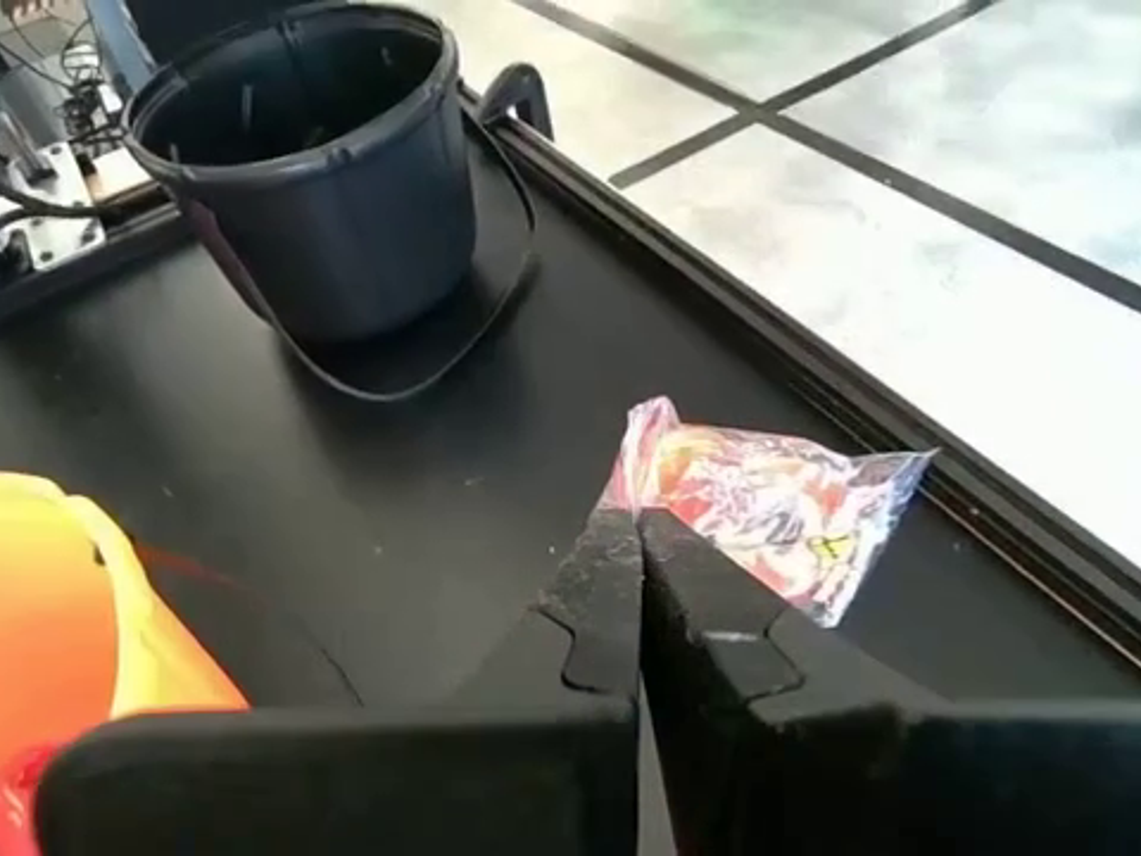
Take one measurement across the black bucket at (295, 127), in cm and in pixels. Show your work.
Physical span ≈ 14.6 cm
Opposite edges: (169, 191), (464, 158)
Span in the image = √((464 − 169)² + (191 − 158)²) = 297 px
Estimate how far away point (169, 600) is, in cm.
36.1
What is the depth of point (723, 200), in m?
1.903
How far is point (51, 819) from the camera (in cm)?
3.6
